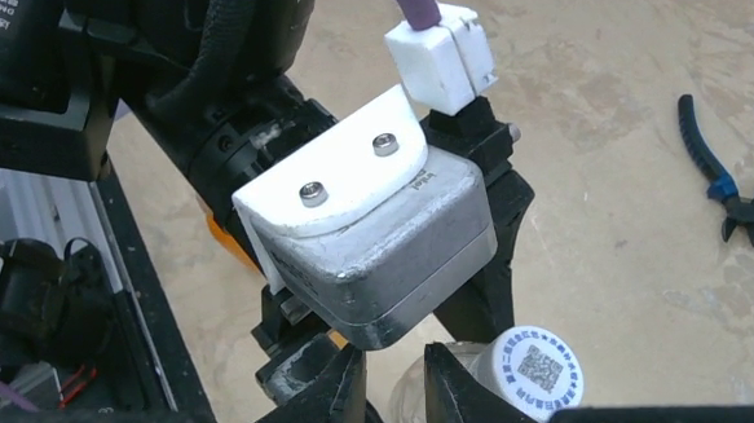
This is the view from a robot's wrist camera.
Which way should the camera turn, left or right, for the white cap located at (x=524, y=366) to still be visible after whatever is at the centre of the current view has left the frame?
Right.
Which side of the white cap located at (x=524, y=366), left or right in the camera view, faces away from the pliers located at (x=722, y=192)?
Left.
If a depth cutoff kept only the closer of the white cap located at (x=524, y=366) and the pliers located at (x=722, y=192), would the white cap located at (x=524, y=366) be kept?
Yes.
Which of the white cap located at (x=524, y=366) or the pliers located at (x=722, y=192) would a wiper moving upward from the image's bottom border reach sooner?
The white cap.
